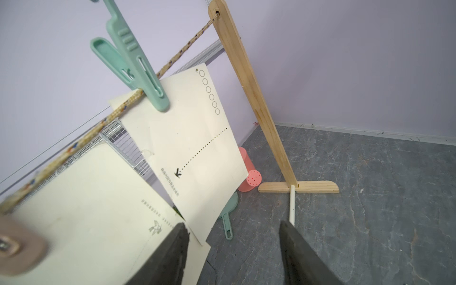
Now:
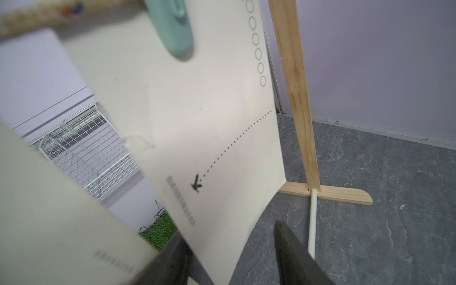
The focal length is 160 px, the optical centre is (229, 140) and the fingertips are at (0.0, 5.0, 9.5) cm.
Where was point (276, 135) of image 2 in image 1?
[237, 142]
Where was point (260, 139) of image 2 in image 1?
[220, 146]
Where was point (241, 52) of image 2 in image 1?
[199, 99]
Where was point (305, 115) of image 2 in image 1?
[269, 124]
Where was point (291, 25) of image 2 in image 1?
[244, 65]
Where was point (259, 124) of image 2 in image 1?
[218, 137]
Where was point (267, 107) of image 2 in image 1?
[223, 126]
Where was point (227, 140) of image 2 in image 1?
[196, 149]
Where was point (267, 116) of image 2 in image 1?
[224, 131]
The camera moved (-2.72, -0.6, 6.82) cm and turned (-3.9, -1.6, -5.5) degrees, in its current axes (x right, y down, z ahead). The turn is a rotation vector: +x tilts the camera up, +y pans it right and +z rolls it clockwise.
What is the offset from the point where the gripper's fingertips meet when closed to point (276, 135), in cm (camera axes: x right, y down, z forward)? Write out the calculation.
Match in image 1: (237, 142)
Lens distortion: small
With the camera's turn undone = (237, 142) rotated by (3.9, 1.6, 5.5) degrees = (242, 132)
Parallax in x = 242 - 276 = -34 px
Pixels from centre = 242 - 229 = 13 px
Depth = (focal length * move right - pixels from centre * move ahead) / parallax = (160 * (-2.72) - 13 * 6.82) / (-34) = (-435.2 - 88.66) / (-34) = -523.86 / (-34) = 15.4 cm
Right of the camera = (x - centre x) * depth / focal length = (276 - 229) * 15.4 / 160 = 4.5 cm
Down from the camera = (y - centre y) * depth / focal length = (135 - 140) * 15.4 / 160 = -0.5 cm
From the fingertips = (right, down, depth) - fingertips = (4.5, -0.5, 15.4) - (0.0, 5.0, 9.5) = (4.5, -5.5, 5.9) cm
Would the fingertips close on that exact spot? no
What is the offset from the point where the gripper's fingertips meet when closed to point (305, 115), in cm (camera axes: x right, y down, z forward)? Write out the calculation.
Match in image 1: (269, 124)
Lens distortion: small
With the camera's turn undone = (269, 124) rotated by (3.9, 1.6, 5.5) degrees = (276, 117)
Parallax in x = 276 - 305 = -29 px
Pixels from centre = 276 - 229 = 47 px
Depth = (focal length * move right - pixels from centre * move ahead) / parallax = (160 * (-2.72) - 47 * 6.82) / (-29) = (-435.2 - 320.54) / (-29) = -755.74 / (-29) = 26.1 cm
Right of the camera ≈ 12.3 cm
Down from the camera ≈ -3.8 cm
From the fingertips = (right, down, depth) - fingertips = (12.3, -3.8, 26.1) - (0.0, 5.0, 9.5) = (12.3, -8.8, 16.6) cm
Would the fingertips close on that exact spot? no
